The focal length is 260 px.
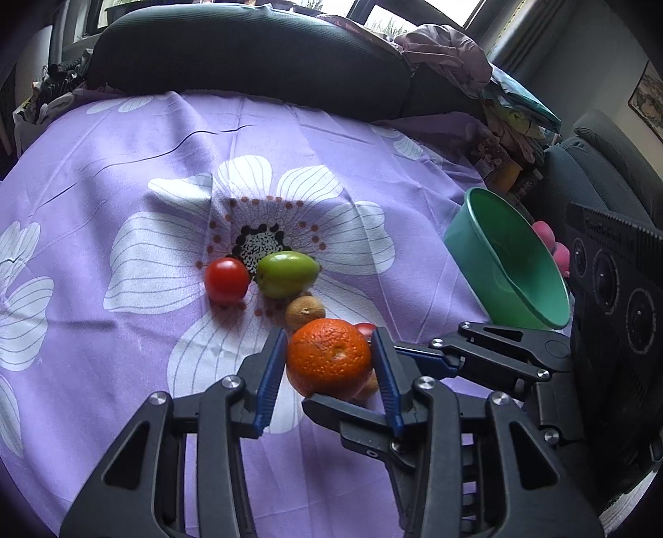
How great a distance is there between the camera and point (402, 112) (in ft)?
1.707

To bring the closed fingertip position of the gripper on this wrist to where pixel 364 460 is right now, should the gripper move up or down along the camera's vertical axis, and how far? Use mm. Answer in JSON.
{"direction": "down", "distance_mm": 83}

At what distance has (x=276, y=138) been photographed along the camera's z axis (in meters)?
0.292

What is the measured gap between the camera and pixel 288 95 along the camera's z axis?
416 millimetres

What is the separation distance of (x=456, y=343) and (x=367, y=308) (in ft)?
0.291

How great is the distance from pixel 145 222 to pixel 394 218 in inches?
8.51

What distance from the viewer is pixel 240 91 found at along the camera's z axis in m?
0.379

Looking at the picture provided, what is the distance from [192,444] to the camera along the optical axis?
10.0cm

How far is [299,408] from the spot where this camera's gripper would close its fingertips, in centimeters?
5.4

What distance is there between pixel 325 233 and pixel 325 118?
0.311 m

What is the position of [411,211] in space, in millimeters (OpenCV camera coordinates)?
(84, -64, 259)

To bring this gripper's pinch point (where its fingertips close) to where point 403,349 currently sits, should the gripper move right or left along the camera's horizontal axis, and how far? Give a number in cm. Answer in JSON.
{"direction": "right", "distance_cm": 3.7}

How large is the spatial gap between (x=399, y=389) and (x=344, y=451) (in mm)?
91

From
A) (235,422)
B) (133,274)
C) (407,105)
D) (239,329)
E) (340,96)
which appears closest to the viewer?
(235,422)

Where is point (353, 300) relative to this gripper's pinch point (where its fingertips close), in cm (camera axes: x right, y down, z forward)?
(1.7, -1.1, 7.1)

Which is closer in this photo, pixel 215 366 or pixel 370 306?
pixel 215 366

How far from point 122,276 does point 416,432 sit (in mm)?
168

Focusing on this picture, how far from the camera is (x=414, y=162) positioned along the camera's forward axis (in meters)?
0.416

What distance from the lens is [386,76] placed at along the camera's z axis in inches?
17.44

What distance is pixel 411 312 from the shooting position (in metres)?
0.199

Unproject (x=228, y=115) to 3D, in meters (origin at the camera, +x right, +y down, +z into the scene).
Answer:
(-0.154, -0.229, 0.301)

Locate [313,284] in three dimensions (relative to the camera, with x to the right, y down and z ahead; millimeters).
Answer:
(-15, 11, 199)

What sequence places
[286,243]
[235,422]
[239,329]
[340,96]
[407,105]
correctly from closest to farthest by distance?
[235,422] < [239,329] < [286,243] < [340,96] < [407,105]

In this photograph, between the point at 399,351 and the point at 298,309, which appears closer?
the point at 399,351

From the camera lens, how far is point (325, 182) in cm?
23.9

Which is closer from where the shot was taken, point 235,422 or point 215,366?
point 235,422

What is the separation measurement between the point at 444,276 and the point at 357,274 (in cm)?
8.4
